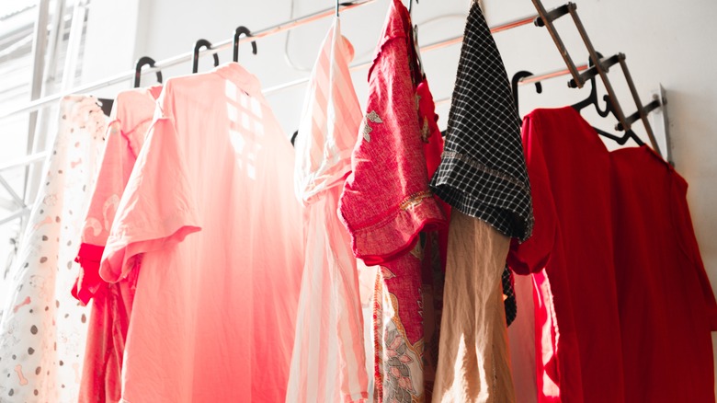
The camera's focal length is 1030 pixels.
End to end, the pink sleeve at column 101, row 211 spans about 0.30 m.
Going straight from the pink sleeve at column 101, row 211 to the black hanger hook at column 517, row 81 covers 0.76 m.
